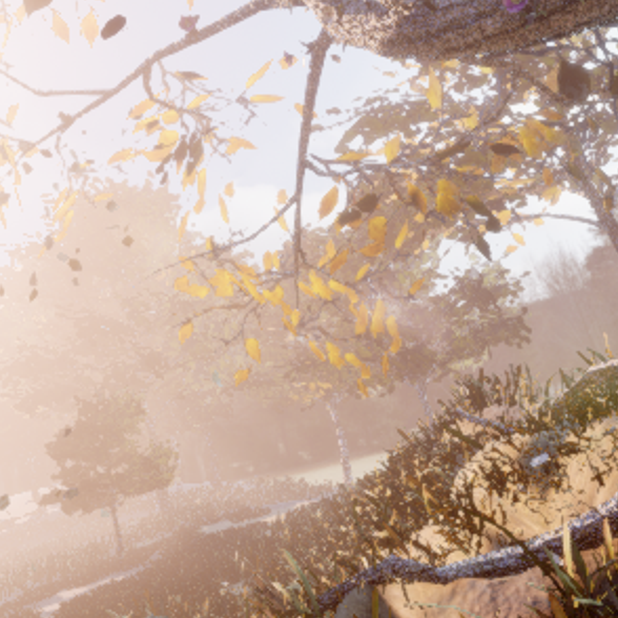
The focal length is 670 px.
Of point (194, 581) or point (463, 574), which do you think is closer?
point (463, 574)

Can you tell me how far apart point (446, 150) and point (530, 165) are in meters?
15.6

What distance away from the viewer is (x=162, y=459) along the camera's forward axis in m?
35.7

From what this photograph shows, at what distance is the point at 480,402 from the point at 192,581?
13944 millimetres

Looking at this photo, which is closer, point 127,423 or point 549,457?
point 549,457

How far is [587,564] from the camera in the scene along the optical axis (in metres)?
6.60

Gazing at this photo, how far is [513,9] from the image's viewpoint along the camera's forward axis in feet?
26.5

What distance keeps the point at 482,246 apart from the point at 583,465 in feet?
27.3

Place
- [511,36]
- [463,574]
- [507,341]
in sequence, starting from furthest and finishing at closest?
[507,341] → [511,36] → [463,574]

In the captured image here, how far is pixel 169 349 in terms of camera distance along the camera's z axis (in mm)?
52919

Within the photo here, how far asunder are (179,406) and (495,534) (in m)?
65.7

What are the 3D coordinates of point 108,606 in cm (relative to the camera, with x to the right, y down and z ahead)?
(-761, 1099, 2528)

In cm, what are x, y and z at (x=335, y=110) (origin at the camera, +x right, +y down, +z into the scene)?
(120, -1025, 3398)

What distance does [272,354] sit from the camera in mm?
55058

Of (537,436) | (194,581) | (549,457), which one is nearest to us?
(549,457)

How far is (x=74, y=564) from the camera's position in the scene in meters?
41.4

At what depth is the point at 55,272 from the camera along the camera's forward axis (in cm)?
4963

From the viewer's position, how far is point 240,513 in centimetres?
4630

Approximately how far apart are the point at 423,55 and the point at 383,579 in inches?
278

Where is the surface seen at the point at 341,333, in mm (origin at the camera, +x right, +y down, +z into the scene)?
(2101, 1552, 49035)

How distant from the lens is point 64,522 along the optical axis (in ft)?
247

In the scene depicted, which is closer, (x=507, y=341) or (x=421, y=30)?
(x=421, y=30)

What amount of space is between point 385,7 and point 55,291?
48.1m
